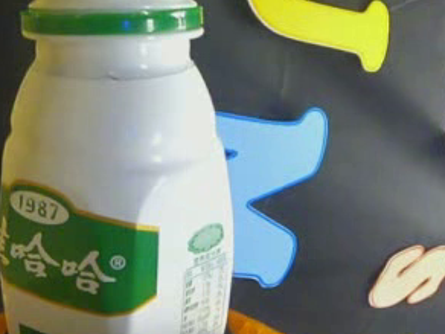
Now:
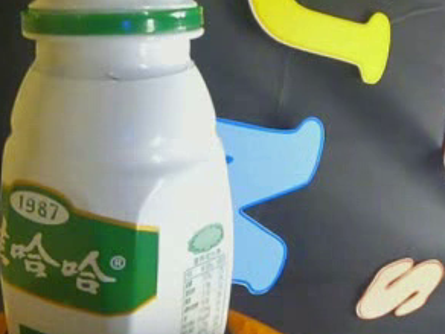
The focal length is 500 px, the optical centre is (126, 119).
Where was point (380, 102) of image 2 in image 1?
[382, 90]
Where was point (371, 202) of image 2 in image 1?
[377, 190]
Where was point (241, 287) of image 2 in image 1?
[248, 282]
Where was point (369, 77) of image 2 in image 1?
[370, 65]
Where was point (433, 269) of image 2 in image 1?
[444, 255]
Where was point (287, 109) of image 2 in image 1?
[288, 100]
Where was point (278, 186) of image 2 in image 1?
[283, 179]
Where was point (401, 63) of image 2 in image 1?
[401, 50]
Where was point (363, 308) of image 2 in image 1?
[375, 297]
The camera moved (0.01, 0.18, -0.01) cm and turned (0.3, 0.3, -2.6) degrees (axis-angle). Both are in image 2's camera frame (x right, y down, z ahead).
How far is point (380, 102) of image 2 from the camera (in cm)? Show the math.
In image 1: (382, 90)
Lens distortion: too large to triangulate
Depth ≈ 89.4 cm
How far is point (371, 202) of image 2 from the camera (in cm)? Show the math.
In image 1: (377, 190)
Lens distortion: too large to triangulate
Depth ≈ 91.7 cm
